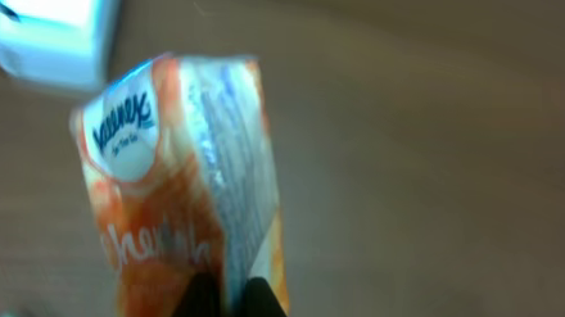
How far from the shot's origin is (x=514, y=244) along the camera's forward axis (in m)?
0.413

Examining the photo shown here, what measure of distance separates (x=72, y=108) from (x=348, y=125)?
25.5 centimetres

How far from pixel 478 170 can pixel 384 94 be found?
116mm

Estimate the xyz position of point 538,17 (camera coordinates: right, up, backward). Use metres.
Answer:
(0.291, 0.162, -0.498)

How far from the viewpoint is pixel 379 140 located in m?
0.411

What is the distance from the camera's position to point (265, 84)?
400mm

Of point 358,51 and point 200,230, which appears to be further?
point 358,51

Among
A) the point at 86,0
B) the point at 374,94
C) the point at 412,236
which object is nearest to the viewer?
the point at 86,0

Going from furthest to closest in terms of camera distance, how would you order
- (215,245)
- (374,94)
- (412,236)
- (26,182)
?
(374,94) → (412,236) → (26,182) → (215,245)

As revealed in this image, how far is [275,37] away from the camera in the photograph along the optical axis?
416 mm

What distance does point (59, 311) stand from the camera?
30.8 centimetres

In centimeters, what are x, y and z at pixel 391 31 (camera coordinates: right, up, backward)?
(11.4, 13.5, -44.9)

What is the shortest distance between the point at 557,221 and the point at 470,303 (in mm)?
128

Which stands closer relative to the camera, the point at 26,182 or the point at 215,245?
the point at 215,245

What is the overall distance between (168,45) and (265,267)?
336 millimetres

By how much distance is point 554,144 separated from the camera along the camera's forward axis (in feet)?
1.493

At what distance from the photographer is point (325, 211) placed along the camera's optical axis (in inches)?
14.95

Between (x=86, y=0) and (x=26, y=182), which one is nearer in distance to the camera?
(x=86, y=0)

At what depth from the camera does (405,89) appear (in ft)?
1.423

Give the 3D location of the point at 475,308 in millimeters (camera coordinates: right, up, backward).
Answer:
(168, -132, -387)

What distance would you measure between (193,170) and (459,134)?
397mm

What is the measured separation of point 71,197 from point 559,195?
46.0 cm

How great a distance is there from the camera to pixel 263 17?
42.0 centimetres
